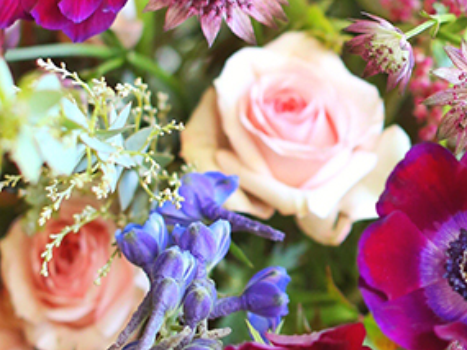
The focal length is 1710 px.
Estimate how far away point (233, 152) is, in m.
0.50
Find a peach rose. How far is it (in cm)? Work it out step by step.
Position in the image: (295, 136)
Edges: (213, 84), (380, 190)
Span in the image = √((380 − 213)² + (190 − 84)²) = 198 px
Actual span ≈ 5.7 cm
Distance = focal length × actual span / span in the image = 1710 × 5.7 / 198 = 49.2 cm
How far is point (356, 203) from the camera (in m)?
0.49
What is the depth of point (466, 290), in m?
0.44
